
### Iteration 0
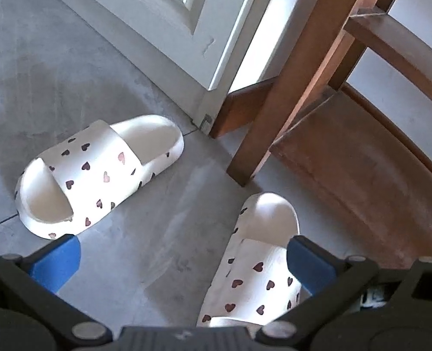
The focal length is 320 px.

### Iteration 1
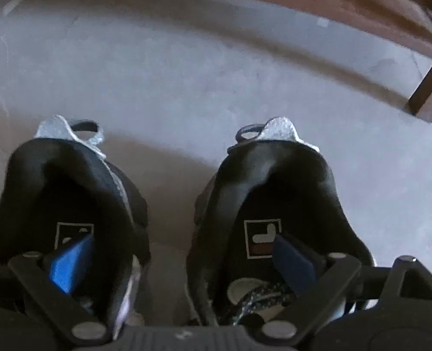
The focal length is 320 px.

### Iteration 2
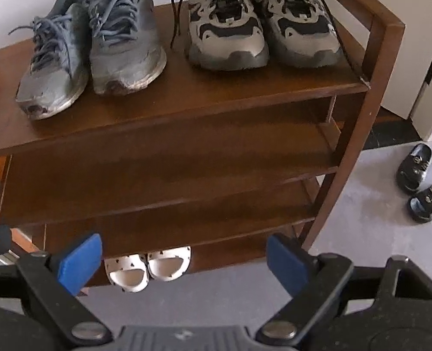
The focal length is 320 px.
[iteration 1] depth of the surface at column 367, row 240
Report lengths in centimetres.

Approximately 24.6 centimetres.

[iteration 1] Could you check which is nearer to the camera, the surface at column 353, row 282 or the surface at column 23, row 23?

The nearer one is the surface at column 353, row 282.

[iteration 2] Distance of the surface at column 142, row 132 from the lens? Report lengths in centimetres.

59.0 centimetres, roughly.

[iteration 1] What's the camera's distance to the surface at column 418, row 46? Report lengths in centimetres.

Close to 25.8 centimetres.

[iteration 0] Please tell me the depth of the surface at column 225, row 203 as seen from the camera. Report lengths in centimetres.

About 45.1 centimetres from the camera.

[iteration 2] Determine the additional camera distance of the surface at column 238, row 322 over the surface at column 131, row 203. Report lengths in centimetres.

The surface at column 238, row 322 sits 31.6 centimetres further back.

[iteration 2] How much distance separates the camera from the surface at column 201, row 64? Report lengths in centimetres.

About 37.7 centimetres.

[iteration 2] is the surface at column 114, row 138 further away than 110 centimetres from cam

nope

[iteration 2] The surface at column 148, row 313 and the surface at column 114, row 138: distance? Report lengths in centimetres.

Roughly 52.8 centimetres in a straight line.

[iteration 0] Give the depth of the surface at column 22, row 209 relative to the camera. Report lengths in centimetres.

It's 30.3 centimetres away.

